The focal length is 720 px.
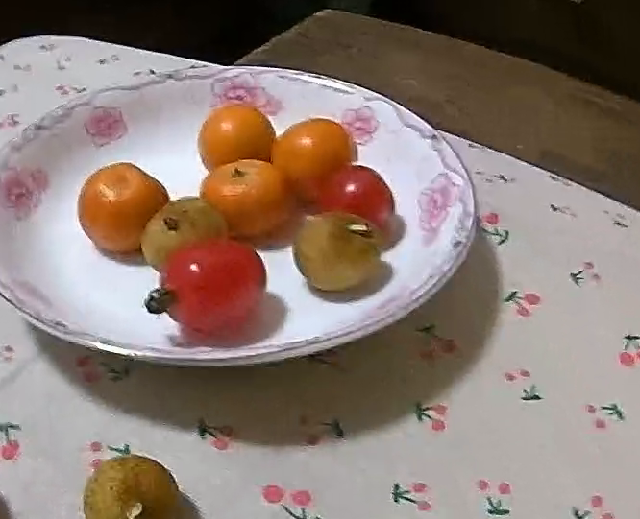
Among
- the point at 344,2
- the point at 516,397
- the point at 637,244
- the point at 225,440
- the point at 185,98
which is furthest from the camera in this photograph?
the point at 344,2

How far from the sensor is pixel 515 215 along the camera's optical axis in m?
0.296

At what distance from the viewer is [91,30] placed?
58.2 centimetres

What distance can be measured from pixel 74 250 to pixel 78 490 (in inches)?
4.05

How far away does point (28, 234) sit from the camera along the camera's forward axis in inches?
10.03

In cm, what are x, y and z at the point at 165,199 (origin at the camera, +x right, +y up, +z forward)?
(-5.5, 2.3, 25.9)

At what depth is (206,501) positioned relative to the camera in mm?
191

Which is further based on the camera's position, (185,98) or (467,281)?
(185,98)

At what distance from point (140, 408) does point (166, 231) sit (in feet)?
0.200

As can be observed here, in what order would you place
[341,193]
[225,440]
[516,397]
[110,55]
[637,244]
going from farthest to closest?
1. [110,55]
2. [637,244]
3. [341,193]
4. [516,397]
5. [225,440]

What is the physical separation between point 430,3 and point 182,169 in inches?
33.17

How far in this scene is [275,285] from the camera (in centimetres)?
25.3

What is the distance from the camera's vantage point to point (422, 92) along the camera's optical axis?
0.421 metres

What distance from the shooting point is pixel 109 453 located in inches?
7.92

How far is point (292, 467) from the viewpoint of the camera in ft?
0.664

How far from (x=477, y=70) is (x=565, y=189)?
167 millimetres

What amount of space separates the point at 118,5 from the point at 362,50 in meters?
0.262

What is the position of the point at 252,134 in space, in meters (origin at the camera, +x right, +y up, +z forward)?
(-0.026, 0.050, 0.286)

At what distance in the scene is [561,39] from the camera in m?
0.971

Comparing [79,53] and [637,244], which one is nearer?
[637,244]

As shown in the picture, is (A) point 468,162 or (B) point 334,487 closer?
(B) point 334,487

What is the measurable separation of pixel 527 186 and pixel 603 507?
0.500 feet

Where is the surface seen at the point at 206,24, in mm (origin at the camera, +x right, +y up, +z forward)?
(-109, 255, 736)
